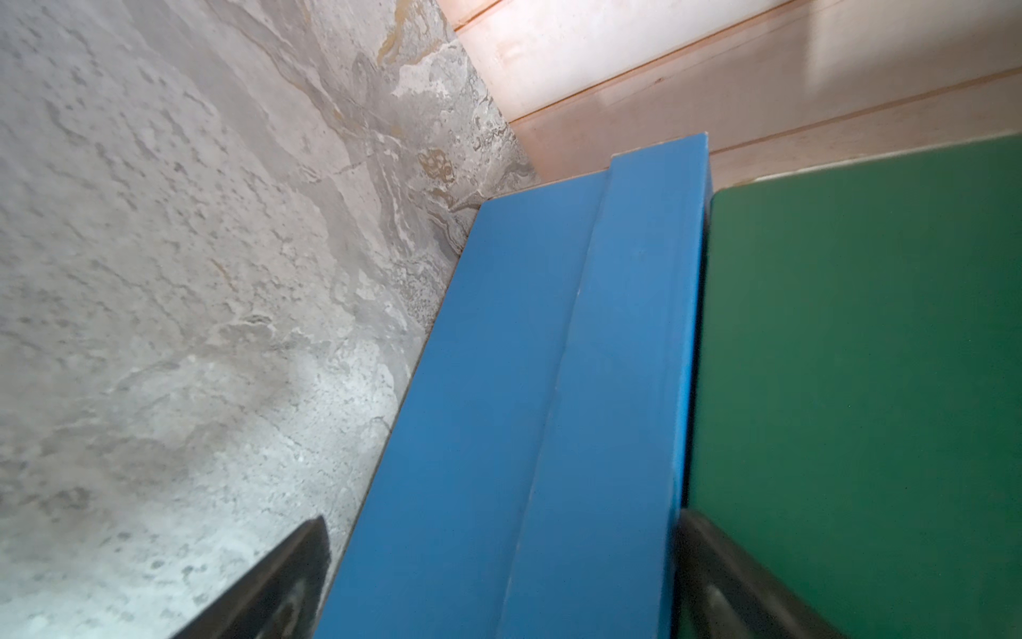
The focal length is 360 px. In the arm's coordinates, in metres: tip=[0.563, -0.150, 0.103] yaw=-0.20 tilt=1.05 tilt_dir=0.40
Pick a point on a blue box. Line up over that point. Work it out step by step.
Blue box: pixel (552, 360)
Spot straight below the gripper: (333, 469)
Error right in the picture ≈ 0.042 m
Error up in the picture ≈ 0.040 m
Picture right, in the arm's axes = (cos(yaw), sin(yaw)) = (cos(-0.20), sin(-0.20)) = (0.980, -0.199)
Picture up, in the arm's axes = (-sin(yaw), cos(yaw)) = (0.199, 0.980)
Move = error right · picture right + error up · picture up = 0.042 · (0.980, -0.199) + 0.040 · (0.199, 0.980) = (0.049, 0.031) m
Target = tip + move = (0.563, -0.150) + (0.049, 0.031) = (0.612, -0.119) m
Length of the move = √(0.049² + 0.031²) = 0.058 m
Lined up before moving (within 0.02 m)? 0.058 ≥ 0.02, so no
